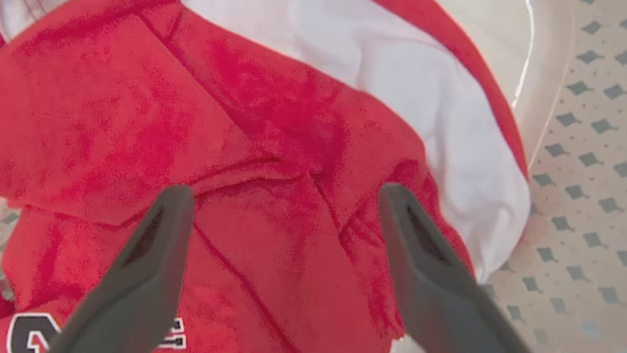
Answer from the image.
Q: Find the depth of the point at <344, 240>. Measure in cm. No need to be exact.
A: Around 18 cm
Q: The point at <361, 315> is less than 7.4 cm from camera, true?
A: No
Q: How far back from the lens is the point at <549, 235>, in cm? No need to be exact.
A: Around 17 cm
